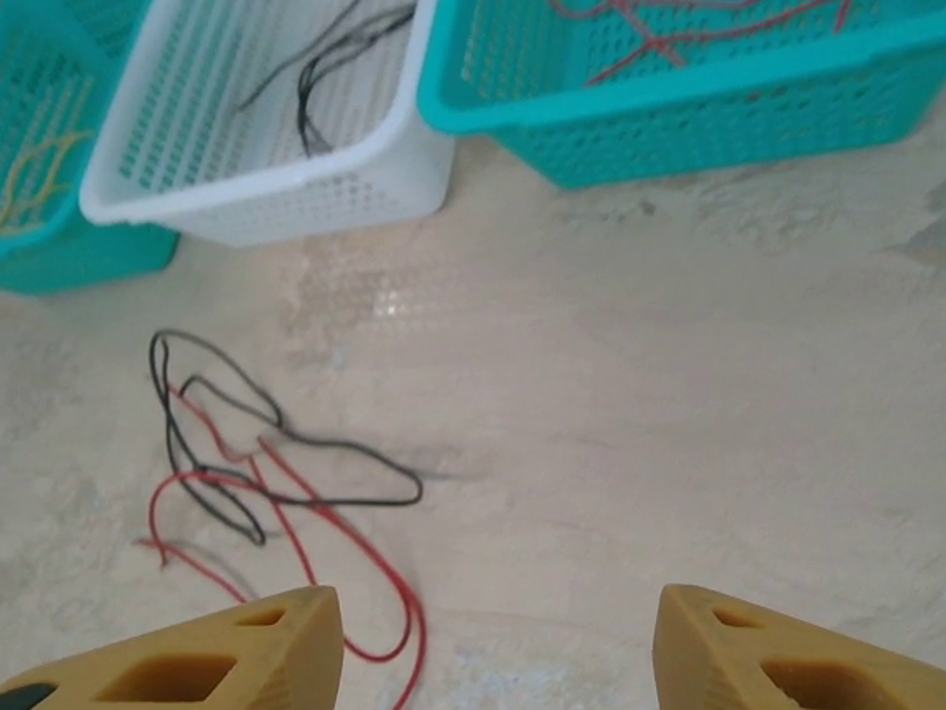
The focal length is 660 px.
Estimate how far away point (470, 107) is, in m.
0.343
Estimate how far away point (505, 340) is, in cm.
38.2
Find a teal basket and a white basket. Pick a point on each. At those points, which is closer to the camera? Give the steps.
Teal basket: pixel (711, 109), depth ≈ 29.2 cm
White basket: pixel (197, 165), depth ≈ 49.9 cm
Depths: 29.2 < 49.9
Answer: teal basket
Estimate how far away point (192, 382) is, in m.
0.484
